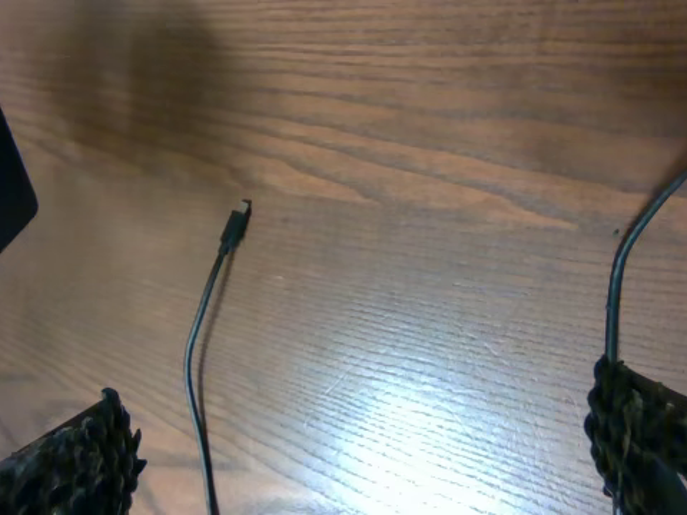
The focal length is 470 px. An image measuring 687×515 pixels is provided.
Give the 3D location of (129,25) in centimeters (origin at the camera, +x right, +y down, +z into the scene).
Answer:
(-16.0, -17.5, 34.6)

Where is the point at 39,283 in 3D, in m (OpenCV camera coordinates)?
(-0.256, 0.022, 0.390)

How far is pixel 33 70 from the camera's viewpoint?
39.4 centimetres

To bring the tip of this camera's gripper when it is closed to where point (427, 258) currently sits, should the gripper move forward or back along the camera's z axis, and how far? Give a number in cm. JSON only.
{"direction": "forward", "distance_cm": 15.6}

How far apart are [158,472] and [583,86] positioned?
361 mm

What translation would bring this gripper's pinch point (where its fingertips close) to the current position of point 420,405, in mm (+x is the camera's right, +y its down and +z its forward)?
(42, 46, 158)

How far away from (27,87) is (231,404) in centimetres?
32.6

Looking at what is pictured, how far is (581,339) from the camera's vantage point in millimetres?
220

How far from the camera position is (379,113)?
26.2 centimetres

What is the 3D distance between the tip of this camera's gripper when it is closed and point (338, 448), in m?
0.19

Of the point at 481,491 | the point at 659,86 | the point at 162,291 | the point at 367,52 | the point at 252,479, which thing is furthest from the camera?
the point at 162,291

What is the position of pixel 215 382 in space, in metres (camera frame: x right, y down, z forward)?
(-0.086, 0.084, 0.311)

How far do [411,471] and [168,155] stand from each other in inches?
10.25

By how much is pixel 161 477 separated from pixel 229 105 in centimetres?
26.5

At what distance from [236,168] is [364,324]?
132mm

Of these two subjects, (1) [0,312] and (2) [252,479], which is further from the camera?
(1) [0,312]

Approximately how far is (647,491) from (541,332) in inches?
6.50

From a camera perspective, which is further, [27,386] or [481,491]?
[27,386]

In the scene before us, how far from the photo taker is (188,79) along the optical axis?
0.32 m

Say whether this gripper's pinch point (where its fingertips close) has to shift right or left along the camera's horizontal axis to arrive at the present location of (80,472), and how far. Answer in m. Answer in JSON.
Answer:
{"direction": "left", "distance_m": 0.045}

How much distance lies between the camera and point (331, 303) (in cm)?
27.5

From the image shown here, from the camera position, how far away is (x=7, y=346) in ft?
1.34

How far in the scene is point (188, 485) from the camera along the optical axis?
1.051 feet

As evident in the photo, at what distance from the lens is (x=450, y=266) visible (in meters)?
0.25

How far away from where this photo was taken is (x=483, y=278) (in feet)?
0.78

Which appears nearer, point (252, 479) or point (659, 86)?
point (659, 86)

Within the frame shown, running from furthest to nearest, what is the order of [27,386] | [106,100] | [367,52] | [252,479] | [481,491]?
1. [27,386]
2. [106,100]
3. [252,479]
4. [367,52]
5. [481,491]
